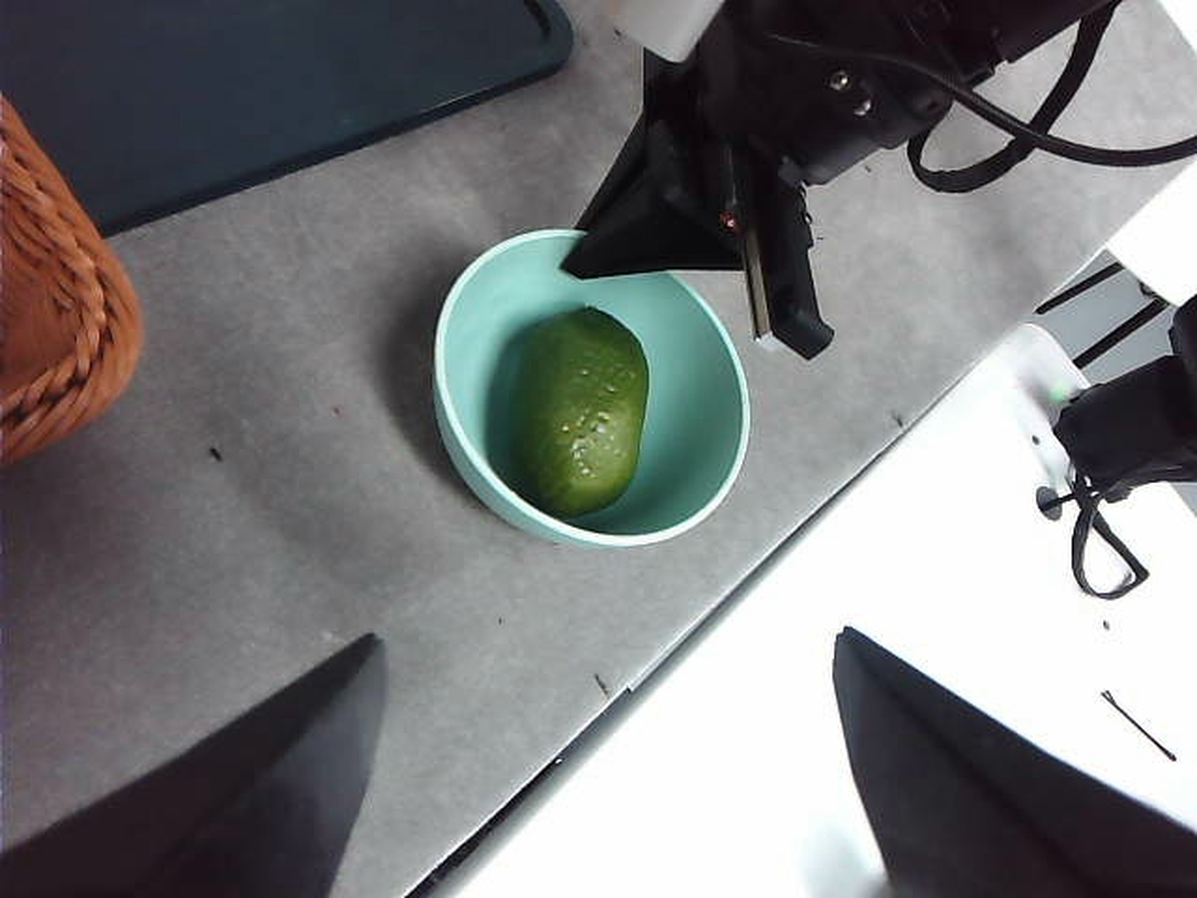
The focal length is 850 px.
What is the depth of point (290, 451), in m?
0.295
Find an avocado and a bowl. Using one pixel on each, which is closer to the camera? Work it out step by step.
Avocado: at (582, 410), depth ≈ 30.1 cm
Bowl: at (696, 375), depth ≈ 34.1 cm
Depths: 30.1 < 34.1
Closer to the camera: avocado
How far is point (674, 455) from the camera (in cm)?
33.5
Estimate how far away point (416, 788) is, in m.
0.279
